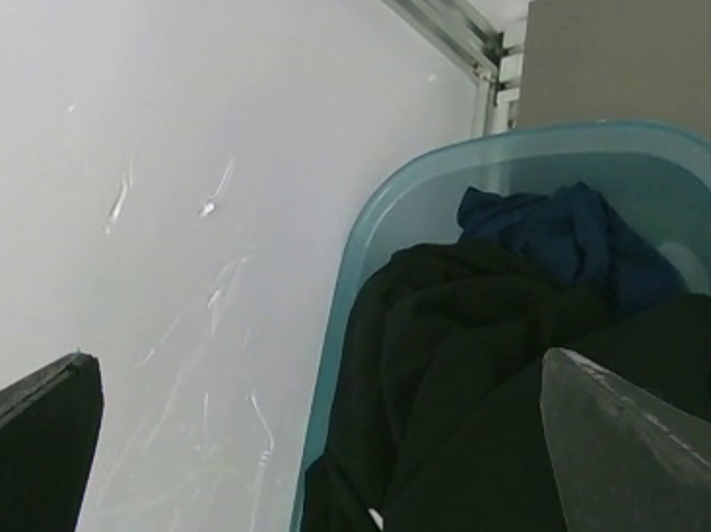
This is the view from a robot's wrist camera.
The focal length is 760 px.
lens-to-point at (x=267, y=294) distance = 460 mm
distance camera to the point at (x=201, y=32) = 429 mm
the point at (x=245, y=278)/the point at (x=591, y=352) farther from lens = the point at (x=245, y=278)
the point at (x=329, y=478) vs the point at (x=55, y=148) nearer = the point at (x=55, y=148)
sensor-to-point at (x=560, y=298) distance = 422 mm
